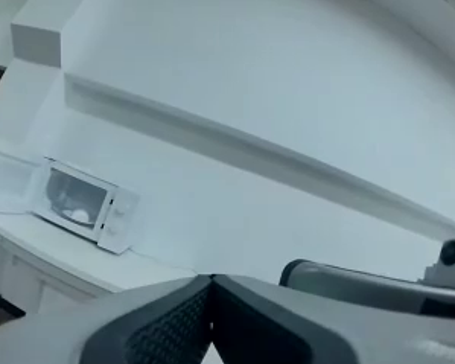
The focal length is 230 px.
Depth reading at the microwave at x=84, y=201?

0.99 m

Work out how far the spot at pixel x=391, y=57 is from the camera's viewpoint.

1.48 m

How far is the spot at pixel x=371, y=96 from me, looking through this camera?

1.38 m

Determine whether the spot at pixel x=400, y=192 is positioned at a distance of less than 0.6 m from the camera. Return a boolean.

false

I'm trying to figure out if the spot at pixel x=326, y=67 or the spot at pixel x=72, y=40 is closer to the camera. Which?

the spot at pixel x=72, y=40

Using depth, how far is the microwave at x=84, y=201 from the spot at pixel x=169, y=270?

0.52 m

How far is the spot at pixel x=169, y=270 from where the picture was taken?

0.94 m

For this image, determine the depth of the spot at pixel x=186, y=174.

1.25 m

